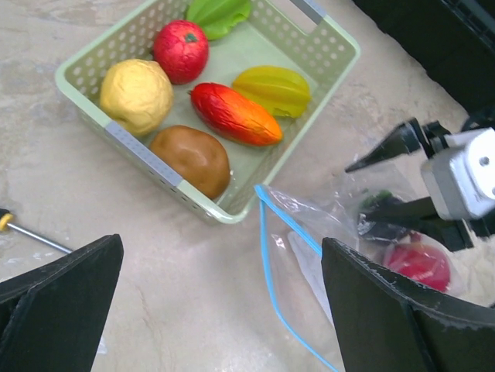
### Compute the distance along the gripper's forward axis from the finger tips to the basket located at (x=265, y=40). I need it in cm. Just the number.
39.0

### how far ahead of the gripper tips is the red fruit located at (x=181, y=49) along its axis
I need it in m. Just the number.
0.266

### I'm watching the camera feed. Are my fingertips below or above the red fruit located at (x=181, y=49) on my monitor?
below

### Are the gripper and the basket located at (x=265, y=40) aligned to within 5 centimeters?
no

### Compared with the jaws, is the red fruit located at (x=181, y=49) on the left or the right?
left

